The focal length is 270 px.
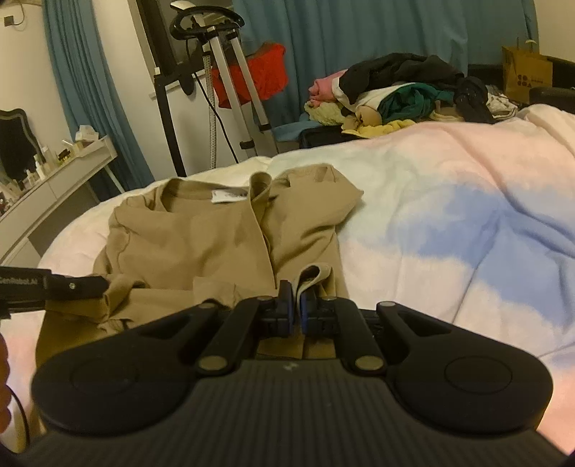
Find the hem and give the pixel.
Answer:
(311,274)

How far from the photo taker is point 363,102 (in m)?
0.865

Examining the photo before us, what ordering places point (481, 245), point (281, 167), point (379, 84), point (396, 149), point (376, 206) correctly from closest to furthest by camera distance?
point (481, 245) → point (376, 206) → point (396, 149) → point (281, 167) → point (379, 84)

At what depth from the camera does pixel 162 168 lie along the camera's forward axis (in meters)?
1.680

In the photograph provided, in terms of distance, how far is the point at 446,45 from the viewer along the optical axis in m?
0.936

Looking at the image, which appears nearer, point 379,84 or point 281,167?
point 281,167

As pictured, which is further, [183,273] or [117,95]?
[117,95]

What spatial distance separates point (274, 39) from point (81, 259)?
1237 mm

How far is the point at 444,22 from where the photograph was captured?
865 millimetres

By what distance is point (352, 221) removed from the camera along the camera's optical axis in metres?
0.247

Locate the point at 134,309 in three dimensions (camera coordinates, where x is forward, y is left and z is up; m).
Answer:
(0.169, 0.118, -0.063)

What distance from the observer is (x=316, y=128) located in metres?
1.027

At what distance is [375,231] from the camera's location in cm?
23.1

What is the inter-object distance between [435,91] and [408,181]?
2.530 feet

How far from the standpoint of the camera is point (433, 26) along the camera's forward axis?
899 mm

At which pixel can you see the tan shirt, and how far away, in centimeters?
(201, 244), 22.8 centimeters

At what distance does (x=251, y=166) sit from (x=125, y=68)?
160.0 cm

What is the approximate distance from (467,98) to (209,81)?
93.9cm

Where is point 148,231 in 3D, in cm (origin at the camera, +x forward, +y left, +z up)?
(24.4, 14.6, -0.7)
